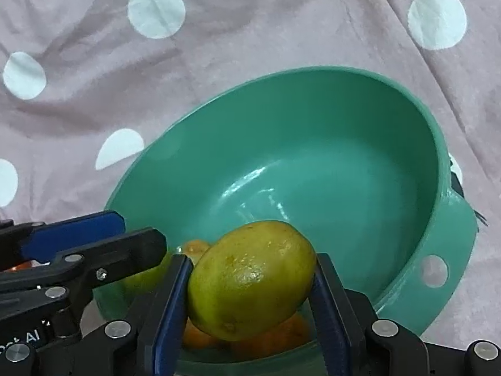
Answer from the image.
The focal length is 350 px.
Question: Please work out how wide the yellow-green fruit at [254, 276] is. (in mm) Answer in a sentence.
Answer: For the yellow-green fruit at [254, 276], the width is 44 mm.

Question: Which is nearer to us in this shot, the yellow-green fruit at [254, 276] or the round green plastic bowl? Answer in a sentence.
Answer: The yellow-green fruit at [254, 276] and the round green plastic bowl differ in depth, and the closer of them is the yellow-green fruit.

